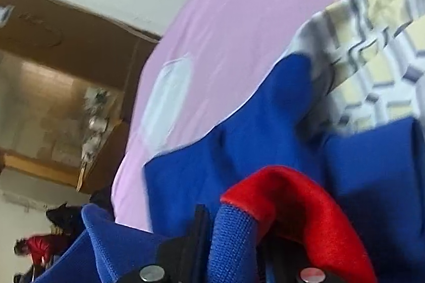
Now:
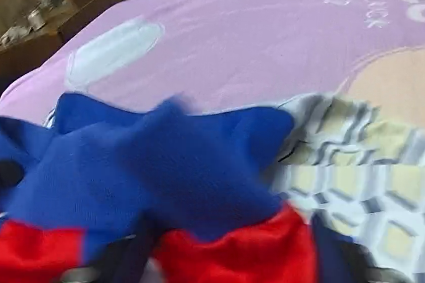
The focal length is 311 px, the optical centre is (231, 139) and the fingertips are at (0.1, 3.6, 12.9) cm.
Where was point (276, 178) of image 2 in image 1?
[330, 109]
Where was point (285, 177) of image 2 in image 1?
[335, 104]
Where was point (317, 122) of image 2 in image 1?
[330, 40]
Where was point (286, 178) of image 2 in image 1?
[337, 104]
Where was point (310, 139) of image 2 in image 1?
[336, 57]
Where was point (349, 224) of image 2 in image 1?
[404, 105]
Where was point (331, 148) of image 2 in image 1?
[356, 51]
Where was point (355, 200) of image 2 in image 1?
[397, 81]
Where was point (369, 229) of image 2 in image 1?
[423, 97]
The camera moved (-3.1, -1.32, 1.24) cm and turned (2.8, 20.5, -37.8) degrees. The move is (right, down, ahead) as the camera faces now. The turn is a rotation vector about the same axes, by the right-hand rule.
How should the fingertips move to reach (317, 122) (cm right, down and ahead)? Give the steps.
Same point in image 1: (330, 40)
Lens distortion: too large to triangulate
Depth ≈ 17.8 cm
Right of the camera ≈ 5.1 cm
Down from the camera ≈ -1.0 cm
Offset = (right, down, depth) - fingertips = (5.1, -1.0, 17.8) - (0.1, 3.6, 12.9) = (5.0, -4.6, 4.9) cm
Between the fingers? no
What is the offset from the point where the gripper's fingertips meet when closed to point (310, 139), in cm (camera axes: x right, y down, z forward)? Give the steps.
Same point in image 1: (336, 57)
Lens distortion: too large to triangulate
Depth ≈ 18.1 cm
Right of the camera = (x - centre x) × depth / focal length = (310 - 231) × 18.1 / 311 = 4.6 cm
Down from the camera = (y - centre y) × depth / focal length = (139 - 139) × 18.1 / 311 = 0.0 cm
Offset = (right, down, depth) - fingertips = (4.6, 0.0, 18.1) - (0.1, 3.6, 12.9) = (4.5, -3.6, 5.2) cm
Between the fingers? no
